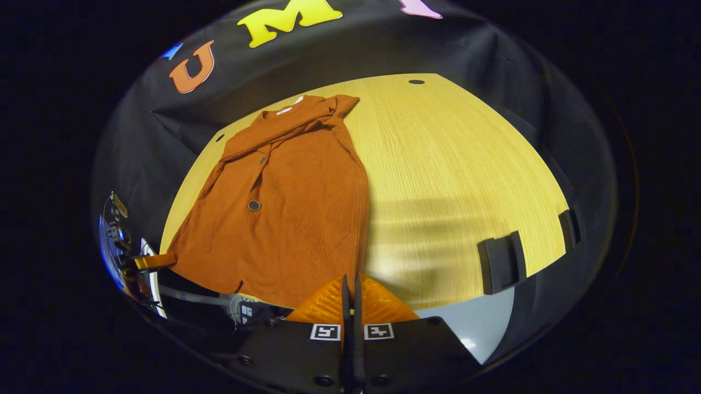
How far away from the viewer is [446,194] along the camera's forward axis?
0.22 metres

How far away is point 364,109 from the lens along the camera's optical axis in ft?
1.28

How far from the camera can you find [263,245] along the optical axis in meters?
0.24

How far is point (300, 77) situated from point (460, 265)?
770 millimetres

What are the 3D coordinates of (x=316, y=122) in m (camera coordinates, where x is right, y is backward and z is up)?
(-0.078, -0.360, 0.205)

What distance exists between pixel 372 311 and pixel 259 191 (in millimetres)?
304

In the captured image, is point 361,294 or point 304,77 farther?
point 304,77

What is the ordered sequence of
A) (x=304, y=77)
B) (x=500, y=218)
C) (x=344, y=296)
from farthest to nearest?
(x=304, y=77) → (x=500, y=218) → (x=344, y=296)

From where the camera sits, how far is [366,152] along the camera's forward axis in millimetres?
300

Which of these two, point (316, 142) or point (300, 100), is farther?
point (300, 100)

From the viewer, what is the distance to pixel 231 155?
39.6cm

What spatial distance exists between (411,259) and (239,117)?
0.89 meters

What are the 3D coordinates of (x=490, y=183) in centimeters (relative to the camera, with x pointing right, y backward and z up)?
(21.3, -20.6, 3.1)

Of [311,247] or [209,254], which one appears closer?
[311,247]

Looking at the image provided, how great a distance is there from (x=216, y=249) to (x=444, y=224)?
388mm

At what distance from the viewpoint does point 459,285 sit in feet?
0.50

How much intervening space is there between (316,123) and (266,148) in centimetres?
14.2

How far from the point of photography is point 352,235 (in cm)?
20.4

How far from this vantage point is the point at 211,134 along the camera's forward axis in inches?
24.99

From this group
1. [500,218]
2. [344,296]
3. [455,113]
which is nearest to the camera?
[344,296]

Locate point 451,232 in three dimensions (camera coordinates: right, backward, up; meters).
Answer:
(0.124, -0.191, -0.044)

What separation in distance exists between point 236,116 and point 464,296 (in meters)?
0.98

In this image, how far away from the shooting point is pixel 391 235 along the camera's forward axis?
0.21 m
